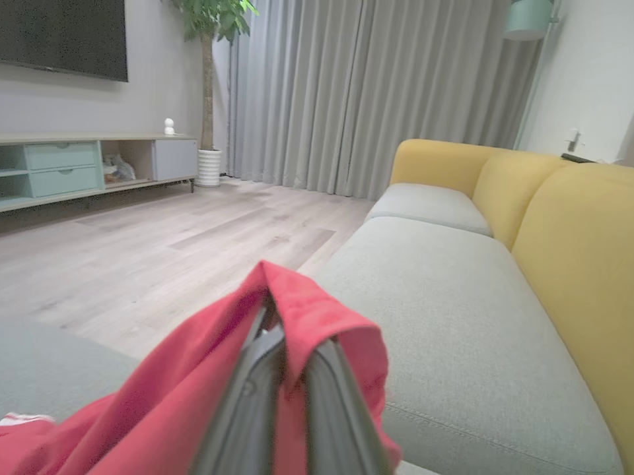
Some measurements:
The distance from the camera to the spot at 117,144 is 2.5 meters.
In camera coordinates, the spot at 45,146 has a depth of 1.7 meters.
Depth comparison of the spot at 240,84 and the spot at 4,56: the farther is the spot at 240,84.
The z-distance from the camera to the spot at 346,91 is 3.4 meters.
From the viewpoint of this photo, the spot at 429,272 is 0.9 meters away.
